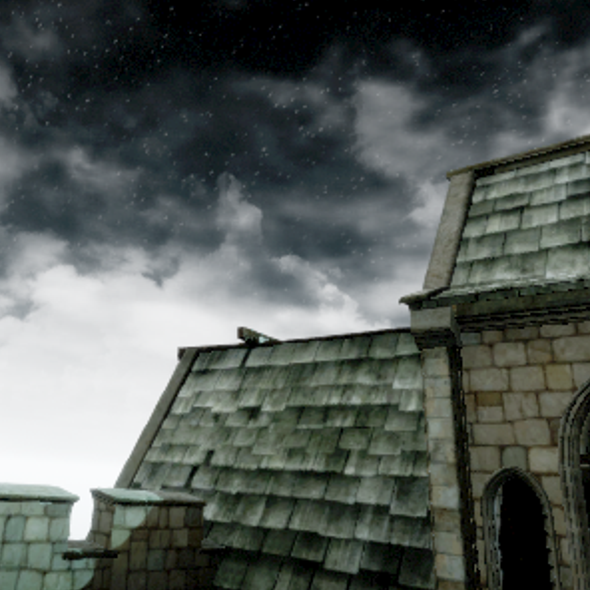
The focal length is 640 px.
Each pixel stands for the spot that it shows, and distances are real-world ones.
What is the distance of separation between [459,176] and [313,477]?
21.7 feet

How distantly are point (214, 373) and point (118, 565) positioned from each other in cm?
709

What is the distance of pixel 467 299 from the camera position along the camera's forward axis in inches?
396

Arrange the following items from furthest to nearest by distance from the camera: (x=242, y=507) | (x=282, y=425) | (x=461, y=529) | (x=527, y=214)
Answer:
(x=282, y=425)
(x=242, y=507)
(x=527, y=214)
(x=461, y=529)

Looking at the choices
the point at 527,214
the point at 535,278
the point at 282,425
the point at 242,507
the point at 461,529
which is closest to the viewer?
the point at 461,529

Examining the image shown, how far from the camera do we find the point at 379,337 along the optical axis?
15.4 metres

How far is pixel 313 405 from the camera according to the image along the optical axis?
14709 millimetres

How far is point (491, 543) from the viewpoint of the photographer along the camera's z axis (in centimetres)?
959

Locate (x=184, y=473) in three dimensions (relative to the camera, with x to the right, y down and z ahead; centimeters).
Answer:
(-270, 412, 1499)

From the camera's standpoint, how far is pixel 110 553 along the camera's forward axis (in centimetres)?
1050

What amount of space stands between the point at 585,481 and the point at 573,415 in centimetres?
81

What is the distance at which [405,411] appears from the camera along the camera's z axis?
13458mm

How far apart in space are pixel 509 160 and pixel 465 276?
3.07 m

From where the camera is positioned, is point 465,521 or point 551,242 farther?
point 551,242

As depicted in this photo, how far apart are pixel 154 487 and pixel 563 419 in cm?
934

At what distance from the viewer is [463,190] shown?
12947mm

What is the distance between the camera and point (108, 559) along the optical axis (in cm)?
1049

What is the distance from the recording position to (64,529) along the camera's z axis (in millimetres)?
9830

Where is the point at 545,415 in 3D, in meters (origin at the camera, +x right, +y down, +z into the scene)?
(3.20, 1.57, 9.58)

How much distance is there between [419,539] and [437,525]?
1705mm

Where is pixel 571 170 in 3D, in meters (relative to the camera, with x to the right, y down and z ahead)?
(4.62, -2.23, 12.14)

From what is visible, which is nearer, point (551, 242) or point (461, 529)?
point (461, 529)

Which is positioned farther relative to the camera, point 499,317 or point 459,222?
point 459,222
